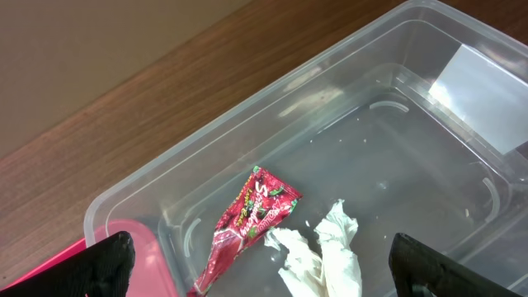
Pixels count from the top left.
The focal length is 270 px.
How far off is the red wrapper at (265, 202) from the hand's fingertips (cm)?

about 15.8 centimeters

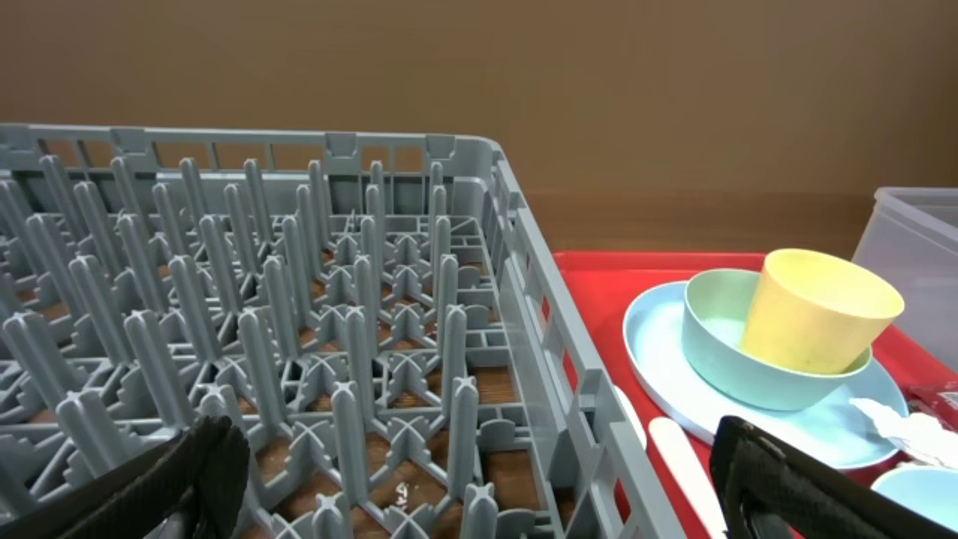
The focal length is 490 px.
How far off is the white utensil handle at (669, 439) from the hand's fingertips (cm)?

about 24.7 centimeters

